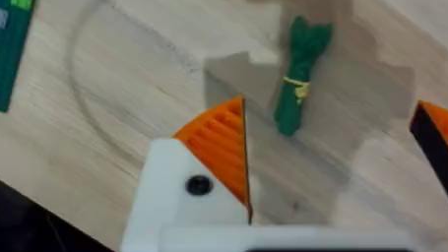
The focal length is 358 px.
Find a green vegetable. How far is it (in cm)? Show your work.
Position in the image: (299, 74)
Edges: (286, 135), (312, 26)
Apparent size = sqrt((312 - 286)^2 + (135 - 26)^2) = 112 px
True size: about 9.7 cm
Depth = focal length * true size / apparent size = 358 * 9.7 / 112 = 31.0 cm
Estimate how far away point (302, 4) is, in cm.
30.9
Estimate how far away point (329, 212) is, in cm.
35.4
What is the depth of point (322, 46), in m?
0.30
